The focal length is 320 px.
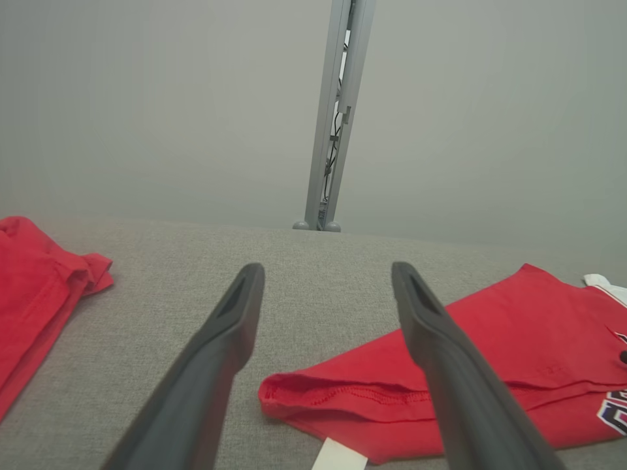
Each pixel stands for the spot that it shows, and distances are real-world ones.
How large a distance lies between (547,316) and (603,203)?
2.514 ft

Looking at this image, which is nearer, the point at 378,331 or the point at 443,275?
the point at 378,331

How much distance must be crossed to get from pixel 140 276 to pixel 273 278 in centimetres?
11.8

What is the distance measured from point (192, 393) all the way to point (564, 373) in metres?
0.277

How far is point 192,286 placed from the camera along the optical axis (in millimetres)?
295

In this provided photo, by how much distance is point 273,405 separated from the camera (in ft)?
0.618

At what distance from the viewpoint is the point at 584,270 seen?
0.470m

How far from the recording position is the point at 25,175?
0.645 meters

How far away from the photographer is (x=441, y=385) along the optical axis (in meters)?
0.069

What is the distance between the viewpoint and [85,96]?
0.585 m

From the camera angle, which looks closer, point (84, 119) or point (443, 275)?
point (443, 275)

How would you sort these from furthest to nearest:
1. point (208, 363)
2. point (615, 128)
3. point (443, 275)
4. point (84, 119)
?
point (615, 128) → point (84, 119) → point (443, 275) → point (208, 363)

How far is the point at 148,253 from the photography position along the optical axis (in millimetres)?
339

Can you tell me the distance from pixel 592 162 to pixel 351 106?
0.621 m

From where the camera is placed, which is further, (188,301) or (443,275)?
(443,275)

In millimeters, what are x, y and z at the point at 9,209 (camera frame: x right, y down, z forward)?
(-625, -53, 674)

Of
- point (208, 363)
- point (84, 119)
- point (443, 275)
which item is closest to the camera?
point (208, 363)

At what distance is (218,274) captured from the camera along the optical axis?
12.48 inches

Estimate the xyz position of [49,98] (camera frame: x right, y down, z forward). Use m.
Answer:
(-0.474, -0.245, 0.581)

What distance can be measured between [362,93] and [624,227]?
842mm

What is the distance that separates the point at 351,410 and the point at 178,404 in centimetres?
16.2

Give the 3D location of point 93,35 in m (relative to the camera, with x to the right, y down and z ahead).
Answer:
(-0.371, -0.336, 0.539)

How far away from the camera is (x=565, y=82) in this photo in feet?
2.110
